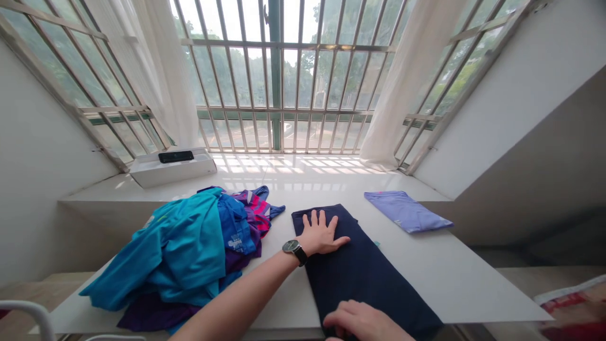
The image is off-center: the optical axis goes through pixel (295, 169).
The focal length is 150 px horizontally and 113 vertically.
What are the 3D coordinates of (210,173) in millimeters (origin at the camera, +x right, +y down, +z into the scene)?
(-521, 32, 900)

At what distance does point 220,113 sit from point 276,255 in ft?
3.781

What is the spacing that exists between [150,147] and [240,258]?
125.8 centimetres

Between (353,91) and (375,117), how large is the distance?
26.0 cm

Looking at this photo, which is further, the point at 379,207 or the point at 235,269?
the point at 379,207

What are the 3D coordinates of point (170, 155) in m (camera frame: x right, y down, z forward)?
(-0.740, -0.113, 0.871)

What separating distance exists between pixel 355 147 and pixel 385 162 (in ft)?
0.961

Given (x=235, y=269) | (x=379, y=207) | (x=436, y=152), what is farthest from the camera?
(x=436, y=152)

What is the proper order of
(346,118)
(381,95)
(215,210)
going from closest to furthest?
1. (215,210)
2. (381,95)
3. (346,118)

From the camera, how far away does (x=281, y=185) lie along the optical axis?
5.095 ft

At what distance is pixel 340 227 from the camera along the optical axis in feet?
1.416

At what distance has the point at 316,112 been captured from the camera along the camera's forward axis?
1040 mm

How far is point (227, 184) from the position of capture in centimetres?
159.0

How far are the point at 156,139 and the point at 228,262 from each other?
135.3cm

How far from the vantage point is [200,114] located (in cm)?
98.5

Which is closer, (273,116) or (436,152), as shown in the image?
(436,152)

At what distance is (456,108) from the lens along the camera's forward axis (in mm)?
658

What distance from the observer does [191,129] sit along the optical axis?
38.84 inches

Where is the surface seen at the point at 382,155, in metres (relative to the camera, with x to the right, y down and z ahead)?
(0.596, -0.132, 0.994)

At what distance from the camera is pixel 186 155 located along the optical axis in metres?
0.918

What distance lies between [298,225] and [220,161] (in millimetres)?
954

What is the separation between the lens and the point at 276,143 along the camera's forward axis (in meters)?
1.236
